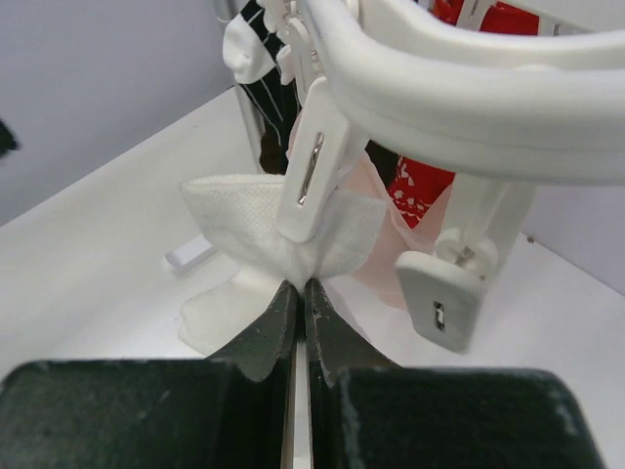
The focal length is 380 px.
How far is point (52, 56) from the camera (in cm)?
59.5
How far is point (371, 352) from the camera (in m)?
0.082
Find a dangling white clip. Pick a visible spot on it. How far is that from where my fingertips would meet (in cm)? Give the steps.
Where the fingertips would meet: at (302, 289), depth ~ 14.9 cm
Dangling white clip: at (328, 146), depth ~ 10.8 cm
Forward = object depth - fingertip depth = 10.8 - 14.9 = -4.1 cm
Right of the fingertips ~ 0.8 cm
Down from the fingertips ~ -4.6 cm
Straight-line distance = sqrt(forward**2 + right**2 + down**2) = sqrt((-4.1)**2 + 0.8**2 + (-4.6)**2) = 6.2 cm
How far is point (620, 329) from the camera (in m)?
0.452
